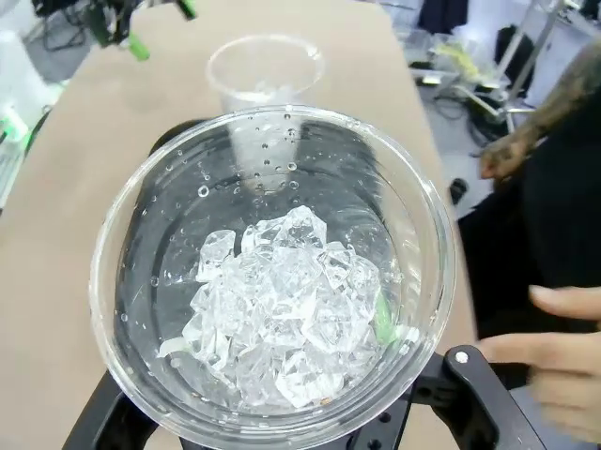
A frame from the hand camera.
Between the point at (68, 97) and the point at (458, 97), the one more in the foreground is the point at (68, 97).
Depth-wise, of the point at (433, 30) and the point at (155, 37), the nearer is the point at (155, 37).
